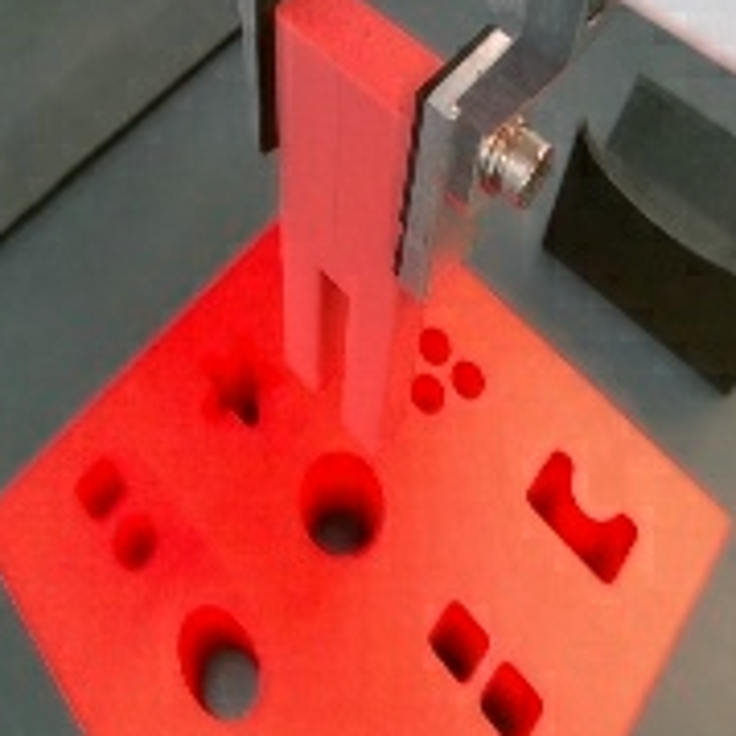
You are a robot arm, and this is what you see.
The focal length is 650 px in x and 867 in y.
Prompt: between pixel 162,680 and pixel 651,125 which is further from camera
Response: Pixel 651,125 is the more distant one.

Prompt: Verify: pixel 39,655 has smaller depth from the camera than pixel 511,63. Answer yes or no.
Response: no

Prompt: So is pixel 166,594 further from the camera than 20 in, would you say? Answer yes or no.
Response: no

Prompt: Is pixel 96,14 out past 11 in from the camera? Answer yes or no.
Response: yes

Prompt: Pixel 166,594 to pixel 511,63, how far, in inches?
Response: Roughly 8.4 in in a straight line.

